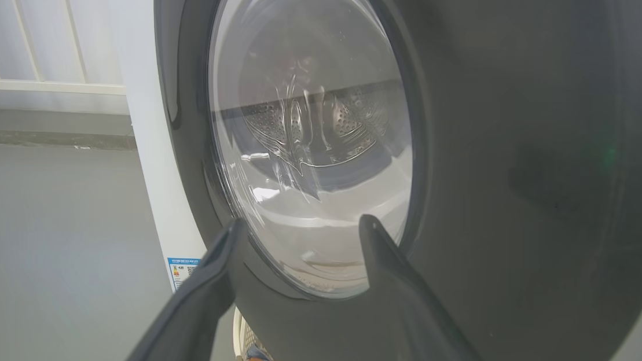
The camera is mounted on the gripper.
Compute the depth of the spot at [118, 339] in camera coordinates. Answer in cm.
52.9 cm
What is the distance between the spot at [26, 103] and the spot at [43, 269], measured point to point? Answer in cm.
90.6 cm
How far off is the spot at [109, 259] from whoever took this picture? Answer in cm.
67.9 cm
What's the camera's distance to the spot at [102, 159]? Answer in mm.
1035 mm
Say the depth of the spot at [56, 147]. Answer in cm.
105.4 cm
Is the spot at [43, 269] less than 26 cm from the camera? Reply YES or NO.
NO
